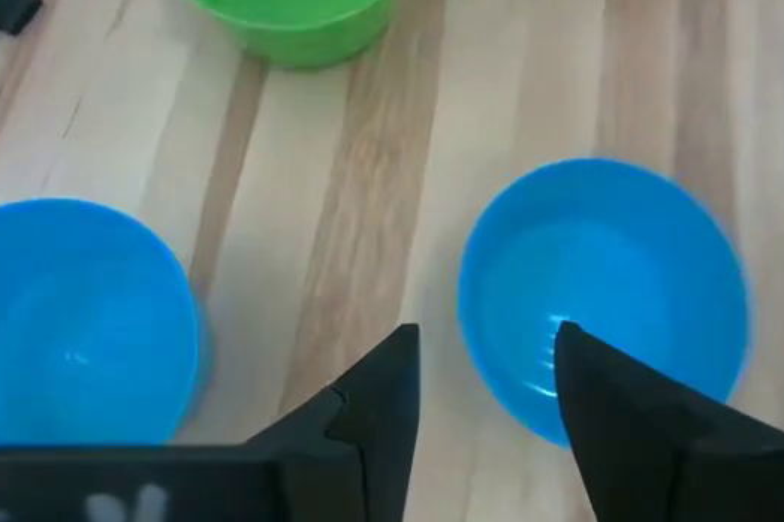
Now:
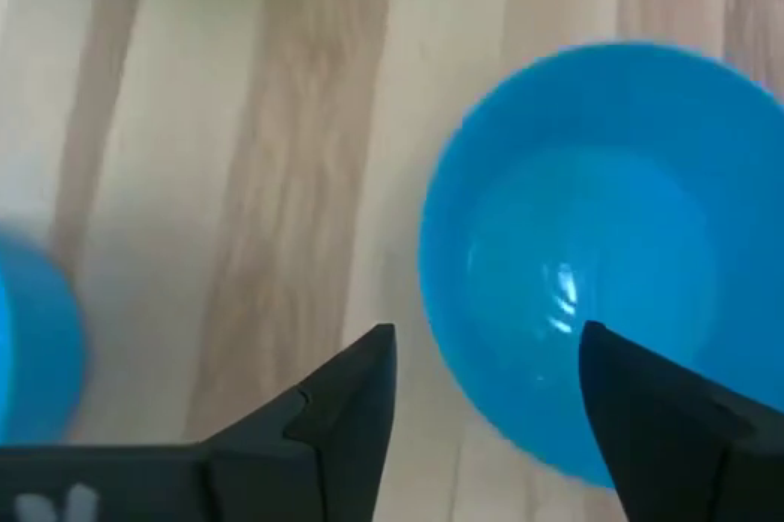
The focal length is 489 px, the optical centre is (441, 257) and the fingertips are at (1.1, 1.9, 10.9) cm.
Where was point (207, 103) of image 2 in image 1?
[301, 184]
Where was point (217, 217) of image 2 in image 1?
[306, 264]
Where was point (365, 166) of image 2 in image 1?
[414, 232]
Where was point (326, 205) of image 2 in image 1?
[385, 258]
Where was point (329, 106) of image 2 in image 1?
[389, 190]
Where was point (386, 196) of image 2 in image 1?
[429, 252]
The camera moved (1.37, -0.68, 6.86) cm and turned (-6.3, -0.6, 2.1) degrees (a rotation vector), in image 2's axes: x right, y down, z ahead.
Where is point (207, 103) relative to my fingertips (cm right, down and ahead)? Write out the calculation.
Match in image 1: (301, 184)
Lens distortion: small
With the camera's turn undone = (301, 184) rotated by (6.3, 0.6, -2.1) degrees = (300, 133)
Parallax in x = 300 - 207 = 93 px
Pixels from centre = 300 - 441 = -141 px
Depth = (focal length * move right - pixels from centre * move ahead) / parallax = (489 * 1.37 - (-141) * 6.86) / 93 = (669.93 - (-967.26)) / 93 = 1637.19 / 93 = 17.6 cm
Right of the camera = (x - centre x) * depth / focal length = (207 - 441) * 17.6 / 489 = -8.4 cm
Down from the camera = (y - centre y) * depth / focal length = (103 - 257) * 17.6 / 489 = -5.5 cm
From the fingertips = (right, down, depth) - fingertips = (-8.4, -5.5, 17.6) - (1.1, 1.9, 10.9) = (-9.5, -7.4, 6.7) cm
Would the fingertips close on that exact spot? no
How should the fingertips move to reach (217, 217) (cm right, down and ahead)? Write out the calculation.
Match in image 1: (306, 264)
Lens distortion: small
With the camera's turn undone = (306, 264) rotated by (6.3, 0.6, -2.1) degrees = (310, 215)
Parallax in x = 310 - 217 = 93 px
Pixels from centre = 310 - 441 = -131 px
Depth = (focal length * move right - pixels from centre * move ahead) / parallax = (489 * 1.37 - (-131) * 6.86) / 93 = (669.93 - (-898.66)) / 93 = 1568.59 / 93 = 16.9 cm
Right of the camera = (x - centre x) * depth / focal length = (217 - 441) * 16.9 / 489 = -7.7 cm
Down from the camera = (y - centre y) * depth / focal length = (217 - 257) * 16.9 / 489 = -1.4 cm
From the fingertips = (right, down, depth) - fingertips = (-7.7, -1.4, 16.9) - (1.1, 1.9, 10.9) = (-8.8, -3.3, 6.0) cm
Would the fingertips close on that exact spot? no
